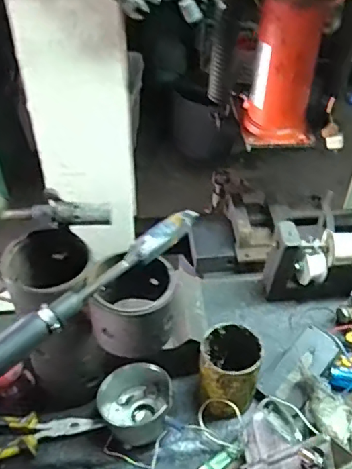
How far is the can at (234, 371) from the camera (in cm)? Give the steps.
Endpoints: (230, 323), (230, 418)
Actual size ≈ 12.1 cm
Size in pixels = 418 − 323 = 95 px
Focal length ≈ 520 px
Distance = focal length × actual size ÷ size in pixels = 520 × 12.1 ÷ 95 = 66.2 cm
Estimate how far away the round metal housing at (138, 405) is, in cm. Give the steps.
Endpoints: (135, 362), (135, 447)
Actual size ≈ 10.6 cm
Size in pixels = 447 − 362 = 85 px
Distance = focal length × actual size ÷ size in pixels = 520 × 10.6 ÷ 85 = 64.8 cm
